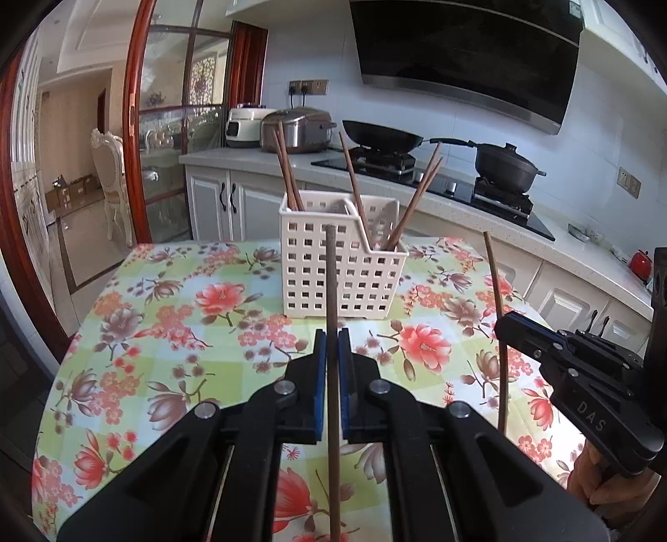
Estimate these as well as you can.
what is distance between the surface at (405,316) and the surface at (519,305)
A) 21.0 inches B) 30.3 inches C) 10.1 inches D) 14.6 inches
C)
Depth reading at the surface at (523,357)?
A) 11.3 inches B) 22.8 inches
A)
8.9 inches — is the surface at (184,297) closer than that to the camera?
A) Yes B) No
B)
